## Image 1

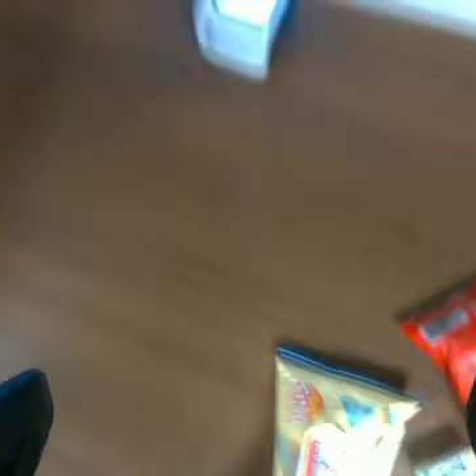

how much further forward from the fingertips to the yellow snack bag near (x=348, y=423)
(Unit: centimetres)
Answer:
19.2
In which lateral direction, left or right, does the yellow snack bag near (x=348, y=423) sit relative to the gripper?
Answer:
right
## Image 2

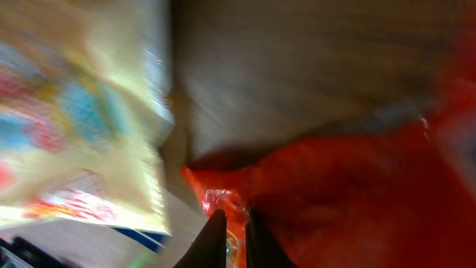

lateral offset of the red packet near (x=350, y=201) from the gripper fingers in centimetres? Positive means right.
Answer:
+4.0
